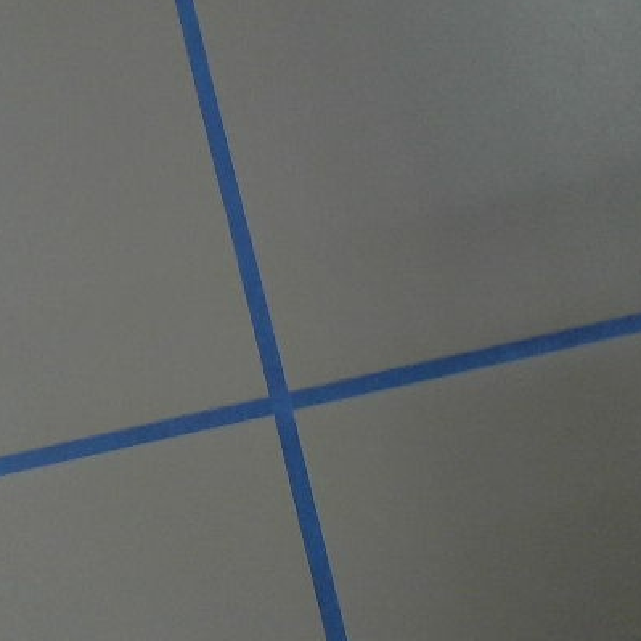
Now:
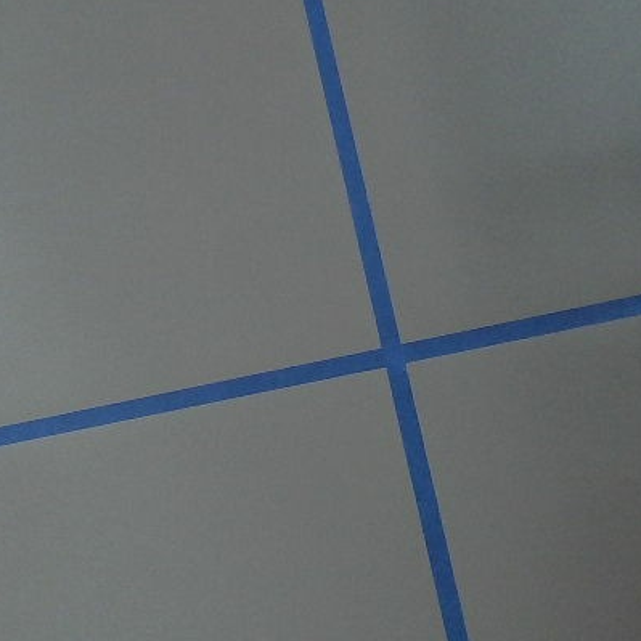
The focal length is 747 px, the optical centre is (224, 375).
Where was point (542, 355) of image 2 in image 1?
[422, 401]
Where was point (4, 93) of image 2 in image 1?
out of view
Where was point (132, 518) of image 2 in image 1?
[24, 574]
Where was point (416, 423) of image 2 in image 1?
[304, 470]
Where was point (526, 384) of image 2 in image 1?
[408, 430]
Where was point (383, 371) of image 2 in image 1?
[271, 418]
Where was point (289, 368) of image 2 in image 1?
[180, 419]
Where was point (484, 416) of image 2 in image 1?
[369, 462]
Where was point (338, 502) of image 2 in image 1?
[229, 551]
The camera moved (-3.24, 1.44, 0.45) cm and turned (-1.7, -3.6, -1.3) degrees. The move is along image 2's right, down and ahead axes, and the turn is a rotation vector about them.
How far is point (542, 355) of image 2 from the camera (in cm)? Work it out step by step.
Match in image 1: (422, 401)
Lens distortion: small
Corrected for the turn = (422, 401) rotated by (1.7, 3.6, 1.3) degrees = (473, 384)
Shift in x = 473 - 542 = -69 px
Pixels from centre = 473 - 224 = 249 px
Depth = (focal length * move right - pixels from centre * move ahead) / shift = (747 * (-3.24) - 249 * 0.45) / (-69) = (-2420.28 - 112.05) / (-69) = -2532.33 / (-69) = 36.7 cm
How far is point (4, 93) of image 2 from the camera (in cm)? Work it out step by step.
Match in image 1: out of view, so can't triangulate
Depth by eye: about 41.7 cm
